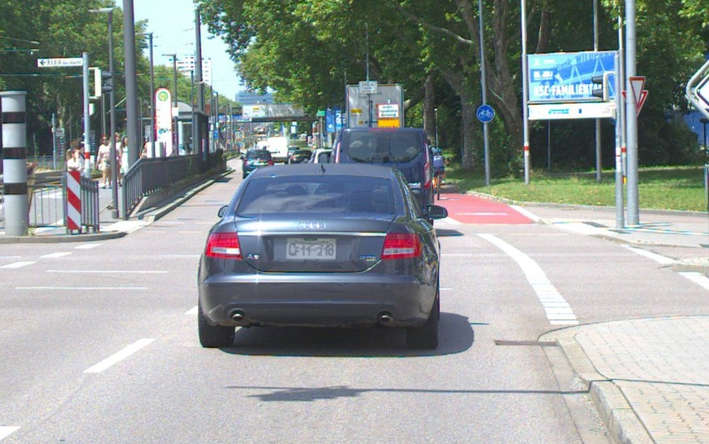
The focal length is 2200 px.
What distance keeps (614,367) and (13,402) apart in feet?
15.1

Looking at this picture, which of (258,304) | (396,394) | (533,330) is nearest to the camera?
(396,394)

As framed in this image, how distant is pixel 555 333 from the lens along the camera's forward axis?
740 inches

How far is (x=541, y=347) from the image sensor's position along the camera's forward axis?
1762 cm

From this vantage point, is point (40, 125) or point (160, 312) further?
point (40, 125)

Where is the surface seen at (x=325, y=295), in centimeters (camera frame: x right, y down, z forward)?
(-21, 52, 1565)

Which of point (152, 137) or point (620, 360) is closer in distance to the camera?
point (620, 360)

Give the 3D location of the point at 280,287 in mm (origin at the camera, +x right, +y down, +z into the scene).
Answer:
(-529, 464, 15732)

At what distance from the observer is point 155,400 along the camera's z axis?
13585mm

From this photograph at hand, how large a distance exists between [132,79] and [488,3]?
30.9m

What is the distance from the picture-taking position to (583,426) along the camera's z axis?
12.3 meters

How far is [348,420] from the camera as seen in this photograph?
12.7 meters

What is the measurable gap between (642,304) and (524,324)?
2.81 metres

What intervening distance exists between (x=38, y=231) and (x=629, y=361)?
22.6 meters

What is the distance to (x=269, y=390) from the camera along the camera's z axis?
1419 cm

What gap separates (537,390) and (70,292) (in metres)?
10.2

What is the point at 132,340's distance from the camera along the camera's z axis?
17713 mm

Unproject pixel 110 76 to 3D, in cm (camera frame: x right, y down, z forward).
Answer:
(-495, -293, 4474)

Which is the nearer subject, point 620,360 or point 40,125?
point 620,360

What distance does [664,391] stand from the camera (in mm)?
13544

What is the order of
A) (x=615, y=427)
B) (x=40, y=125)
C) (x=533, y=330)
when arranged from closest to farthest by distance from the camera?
(x=615, y=427) → (x=533, y=330) → (x=40, y=125)

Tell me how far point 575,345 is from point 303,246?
2.90 metres

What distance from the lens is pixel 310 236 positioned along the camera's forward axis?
1568 cm
